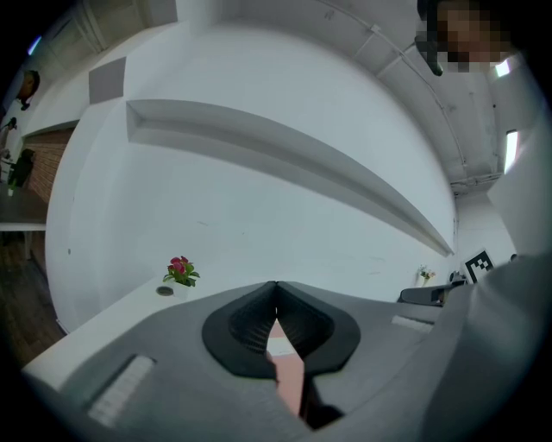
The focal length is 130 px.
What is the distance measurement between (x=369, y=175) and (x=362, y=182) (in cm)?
9.7

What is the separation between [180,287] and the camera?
0.376 m

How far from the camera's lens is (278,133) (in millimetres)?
525

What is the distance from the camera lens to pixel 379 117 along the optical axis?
606 mm

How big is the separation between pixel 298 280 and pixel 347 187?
24.60 inches

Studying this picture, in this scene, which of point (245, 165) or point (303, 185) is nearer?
point (245, 165)

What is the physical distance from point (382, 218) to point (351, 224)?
0.364 metres

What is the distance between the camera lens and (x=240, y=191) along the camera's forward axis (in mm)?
579

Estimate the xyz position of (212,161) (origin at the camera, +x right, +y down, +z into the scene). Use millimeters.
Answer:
(-302, -276, 553)

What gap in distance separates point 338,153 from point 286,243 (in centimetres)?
49.8

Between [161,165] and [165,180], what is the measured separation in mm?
90

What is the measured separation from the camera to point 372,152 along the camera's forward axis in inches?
23.46

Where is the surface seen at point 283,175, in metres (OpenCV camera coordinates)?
(0.036, -0.220, 0.641)

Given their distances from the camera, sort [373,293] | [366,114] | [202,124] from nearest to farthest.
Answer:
1. [202,124]
2. [366,114]
3. [373,293]

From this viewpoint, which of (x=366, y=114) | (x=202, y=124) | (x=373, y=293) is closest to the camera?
(x=202, y=124)

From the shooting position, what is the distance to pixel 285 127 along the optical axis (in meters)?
0.477

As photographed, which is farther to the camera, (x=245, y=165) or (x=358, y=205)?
(x=358, y=205)

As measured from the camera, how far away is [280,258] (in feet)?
1.987

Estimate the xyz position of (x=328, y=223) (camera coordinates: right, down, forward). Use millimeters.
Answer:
(287, 23, 692)

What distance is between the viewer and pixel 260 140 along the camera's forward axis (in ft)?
1.959

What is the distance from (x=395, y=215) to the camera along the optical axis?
0.900 metres

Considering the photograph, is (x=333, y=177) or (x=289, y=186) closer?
(x=289, y=186)

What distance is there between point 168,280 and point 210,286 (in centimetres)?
18.5
